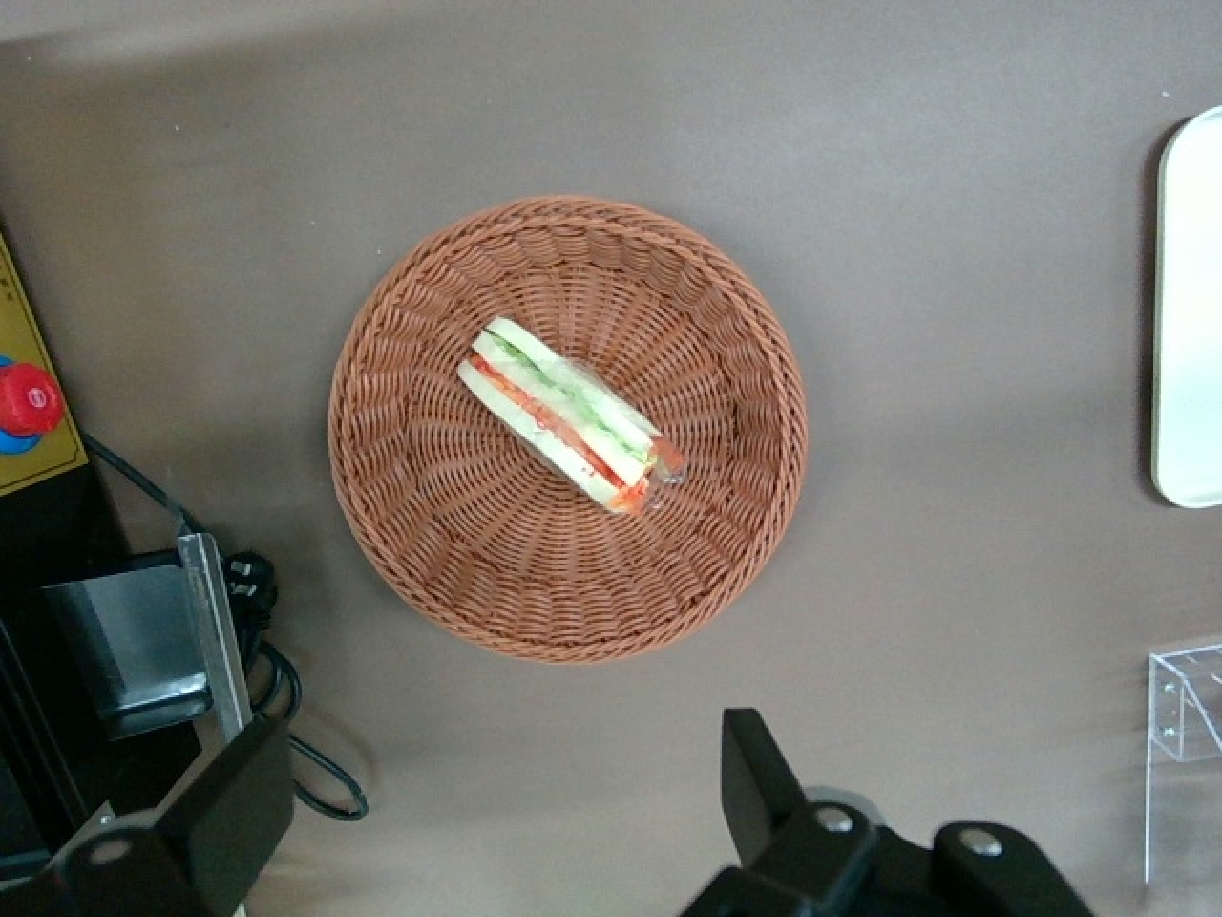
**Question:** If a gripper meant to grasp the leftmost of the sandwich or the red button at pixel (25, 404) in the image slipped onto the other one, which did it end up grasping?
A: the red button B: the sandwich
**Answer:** B

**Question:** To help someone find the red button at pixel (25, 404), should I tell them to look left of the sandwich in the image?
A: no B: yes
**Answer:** B

